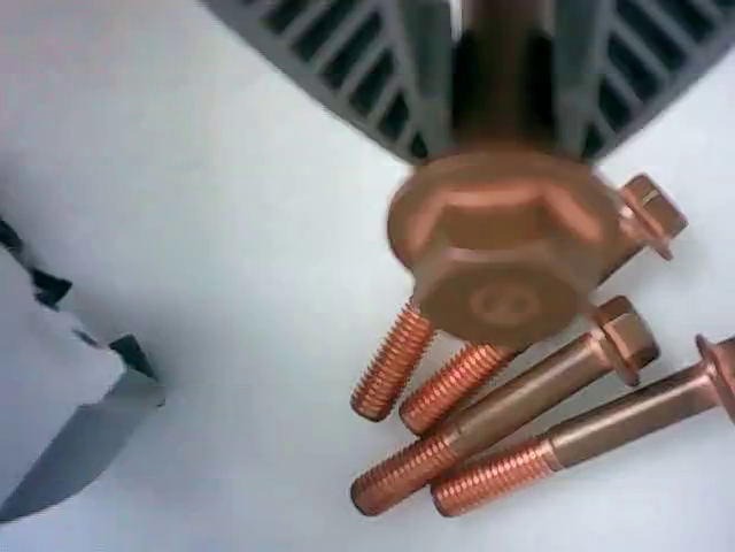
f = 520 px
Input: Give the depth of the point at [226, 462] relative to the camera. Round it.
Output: 24 cm
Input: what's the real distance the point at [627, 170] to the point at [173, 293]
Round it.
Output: 22 cm
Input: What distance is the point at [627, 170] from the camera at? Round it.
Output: 25 cm
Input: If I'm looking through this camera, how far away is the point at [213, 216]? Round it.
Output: 23 cm
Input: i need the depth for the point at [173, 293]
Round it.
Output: 23 cm
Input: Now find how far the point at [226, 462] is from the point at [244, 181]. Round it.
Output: 13 cm
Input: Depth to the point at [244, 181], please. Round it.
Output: 23 cm
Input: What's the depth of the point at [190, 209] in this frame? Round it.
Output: 23 cm
